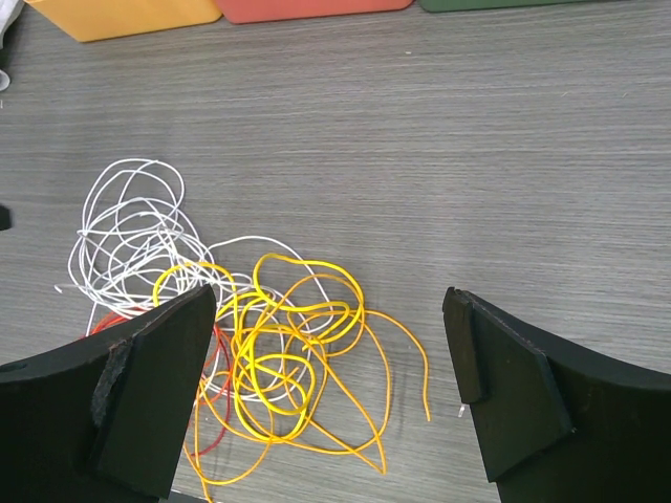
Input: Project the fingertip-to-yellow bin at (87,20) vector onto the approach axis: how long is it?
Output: 34.4 centimetres.
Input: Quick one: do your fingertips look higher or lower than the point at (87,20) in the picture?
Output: Lower.
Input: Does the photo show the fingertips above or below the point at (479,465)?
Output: Above.
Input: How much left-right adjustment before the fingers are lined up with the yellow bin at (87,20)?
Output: Left 24.2 centimetres.
